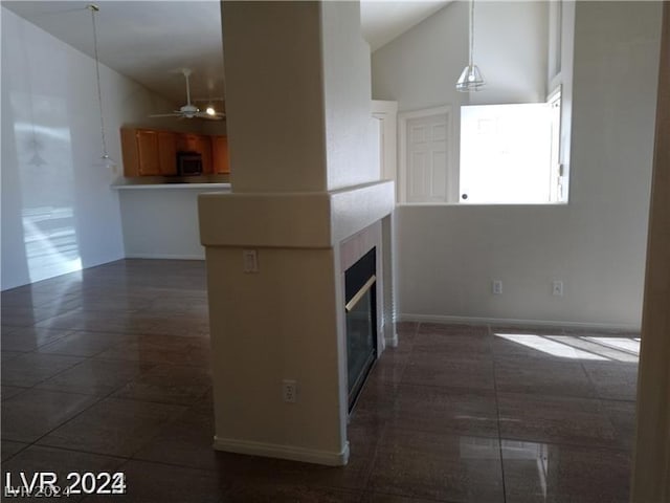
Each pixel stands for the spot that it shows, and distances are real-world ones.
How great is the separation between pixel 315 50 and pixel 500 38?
17.2 feet

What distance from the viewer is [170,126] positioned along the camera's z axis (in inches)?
374

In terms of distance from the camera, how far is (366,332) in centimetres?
338

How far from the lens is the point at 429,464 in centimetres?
235

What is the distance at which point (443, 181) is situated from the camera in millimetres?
6988

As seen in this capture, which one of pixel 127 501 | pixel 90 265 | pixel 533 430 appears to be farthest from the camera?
pixel 90 265

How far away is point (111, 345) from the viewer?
405 centimetres

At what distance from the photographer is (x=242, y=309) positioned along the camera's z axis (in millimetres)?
2369

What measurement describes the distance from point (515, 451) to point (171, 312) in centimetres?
354

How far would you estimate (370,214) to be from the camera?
2.96m

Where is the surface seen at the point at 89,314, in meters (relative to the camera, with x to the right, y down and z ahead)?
(-2.37, 0.61, 4.89)

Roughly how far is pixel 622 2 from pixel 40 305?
597 centimetres

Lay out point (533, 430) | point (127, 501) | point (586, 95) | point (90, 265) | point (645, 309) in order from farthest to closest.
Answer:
point (90, 265)
point (586, 95)
point (533, 430)
point (127, 501)
point (645, 309)

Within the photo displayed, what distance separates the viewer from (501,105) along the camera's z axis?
6391mm

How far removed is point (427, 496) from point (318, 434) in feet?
1.82

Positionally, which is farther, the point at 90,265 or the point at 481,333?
the point at 90,265

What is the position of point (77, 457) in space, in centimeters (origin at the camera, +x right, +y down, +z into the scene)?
(-126, 101, 249)

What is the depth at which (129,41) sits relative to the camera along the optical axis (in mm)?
6762

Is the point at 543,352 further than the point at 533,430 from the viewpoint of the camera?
Yes

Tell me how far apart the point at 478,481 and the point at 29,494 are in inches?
77.6

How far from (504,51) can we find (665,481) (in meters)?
6.23

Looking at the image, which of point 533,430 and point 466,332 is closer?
point 533,430

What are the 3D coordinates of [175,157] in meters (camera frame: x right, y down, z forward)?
(-2.92, -1.71, 9.27)
